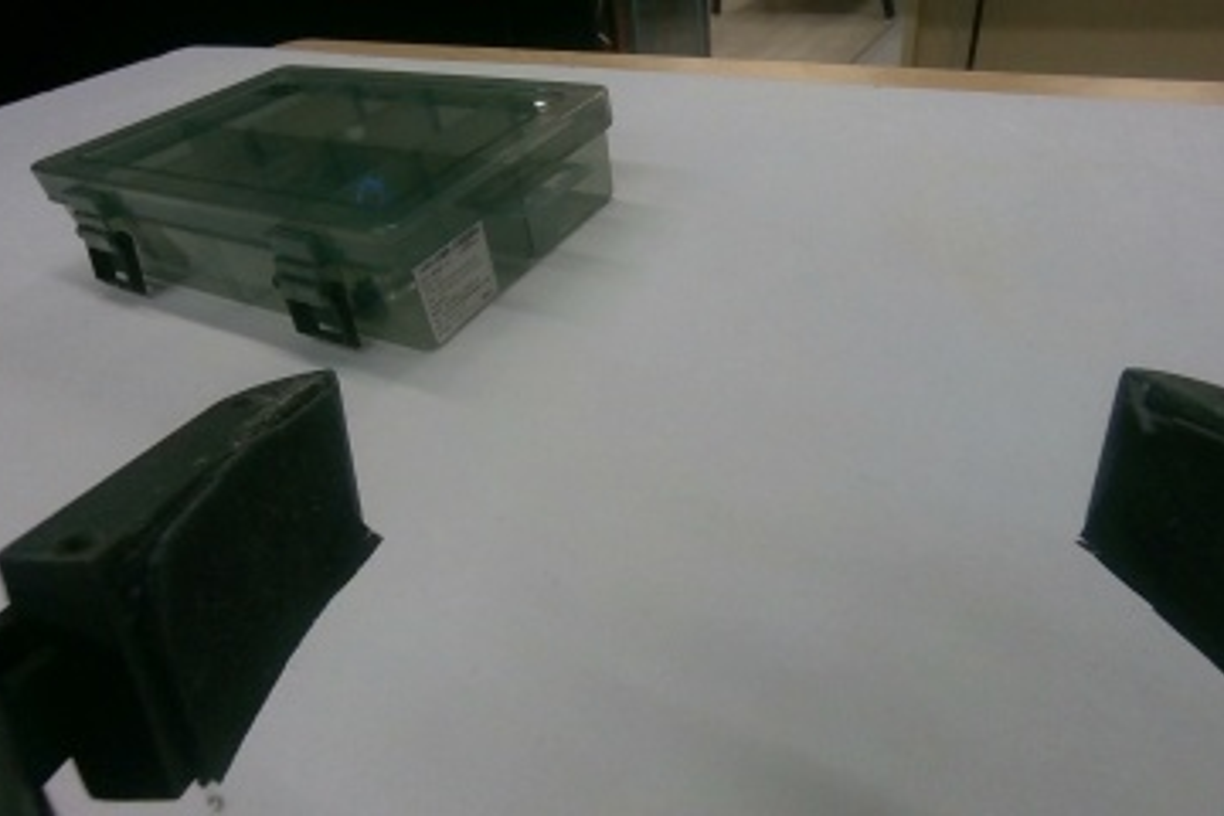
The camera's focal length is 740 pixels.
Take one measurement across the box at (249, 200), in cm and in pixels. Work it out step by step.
Physical size ~ 21.6 cm
Endpoints: (44, 187), (580, 221)
Size in the image = sqrt((580 - 44)**2 + (221 - 187)**2) = 537 px
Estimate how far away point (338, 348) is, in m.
0.26
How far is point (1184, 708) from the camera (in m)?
0.14
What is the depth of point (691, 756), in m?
0.14
